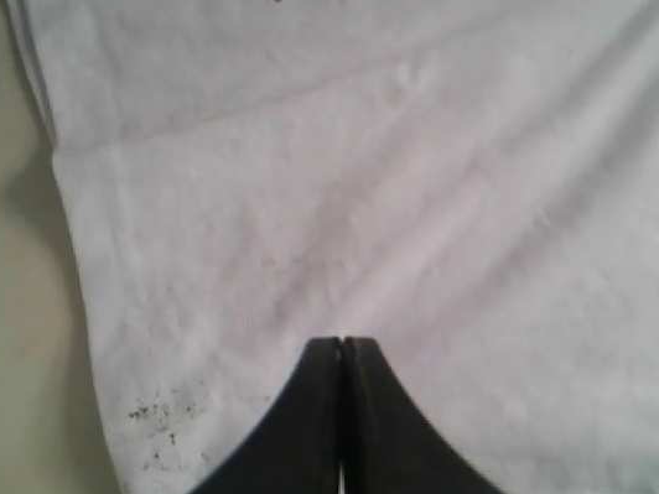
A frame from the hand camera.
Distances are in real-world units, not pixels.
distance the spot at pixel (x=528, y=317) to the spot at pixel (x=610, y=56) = 109 millimetres.
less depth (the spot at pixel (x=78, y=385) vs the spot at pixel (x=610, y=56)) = The spot at pixel (x=78, y=385).
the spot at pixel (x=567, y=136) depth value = 234 millimetres.
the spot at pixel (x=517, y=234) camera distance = 225 millimetres.
